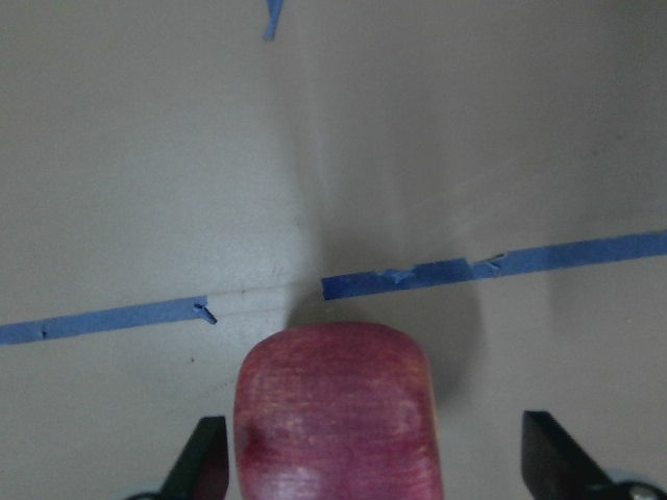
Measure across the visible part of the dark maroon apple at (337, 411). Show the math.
Real size ≈ 6.2 cm
Edges: (235, 411), (434, 411)
Size in pixels = 434 - 235 = 199 px
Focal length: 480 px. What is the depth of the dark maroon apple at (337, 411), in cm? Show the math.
Depth = focal length · real size / size in pixels = 480 · 6.2 / 199 = 15.0 cm
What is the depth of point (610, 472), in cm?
20.7
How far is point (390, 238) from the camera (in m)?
0.191
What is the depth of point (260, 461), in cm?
14.3
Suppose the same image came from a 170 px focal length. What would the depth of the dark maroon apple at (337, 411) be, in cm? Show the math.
Depth = focal length · real size / size in pixels = 170 · 6.2 / 199 = 5.3 cm
